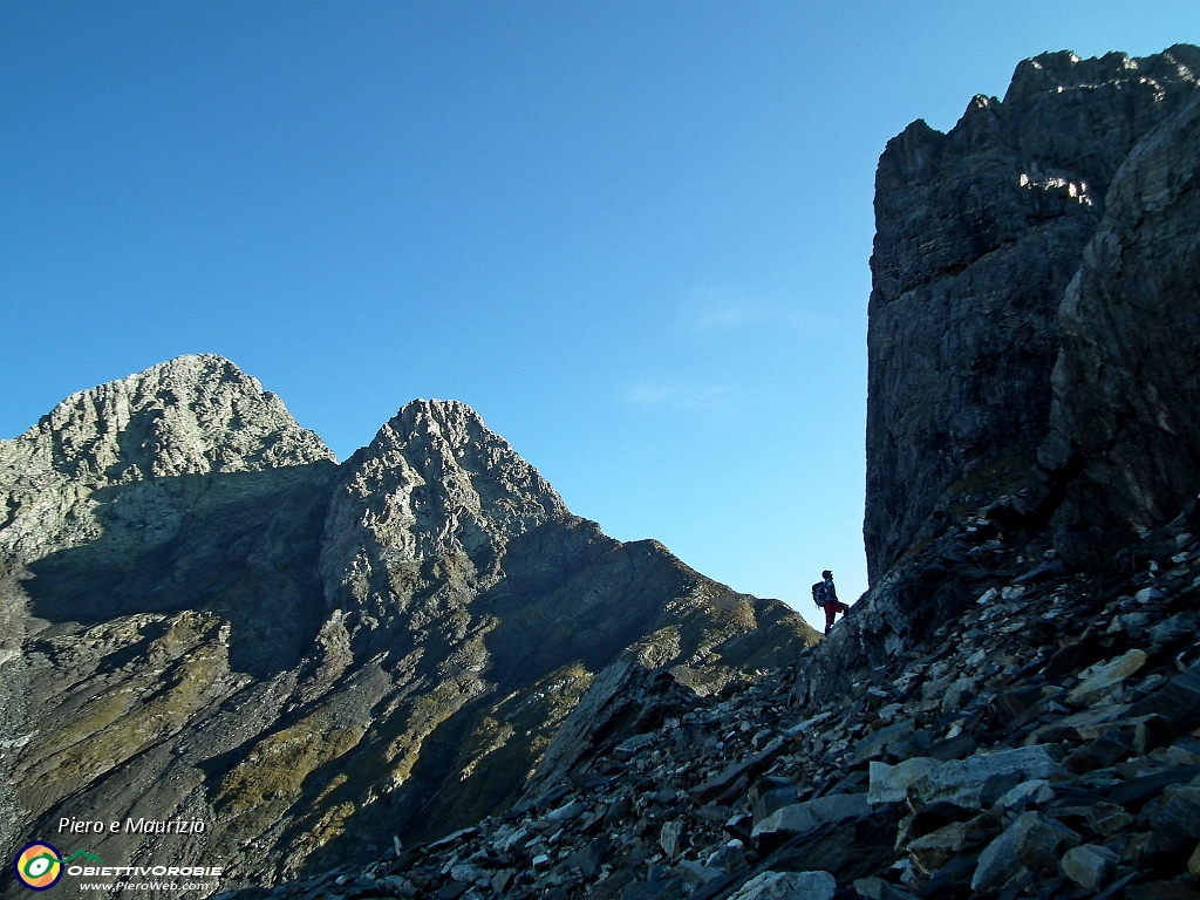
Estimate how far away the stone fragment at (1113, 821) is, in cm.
562.9
